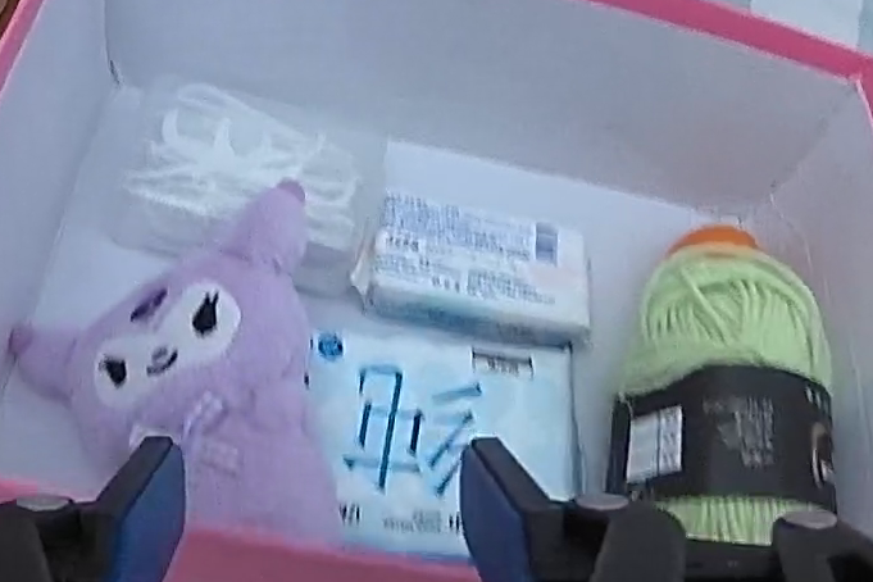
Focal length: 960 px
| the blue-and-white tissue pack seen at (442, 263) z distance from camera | 0.326 m |
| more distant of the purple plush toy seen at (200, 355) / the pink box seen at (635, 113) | The pink box |
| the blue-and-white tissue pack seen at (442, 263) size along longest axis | 0.080 m |
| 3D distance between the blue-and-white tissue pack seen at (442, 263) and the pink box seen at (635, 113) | 0.096 m |
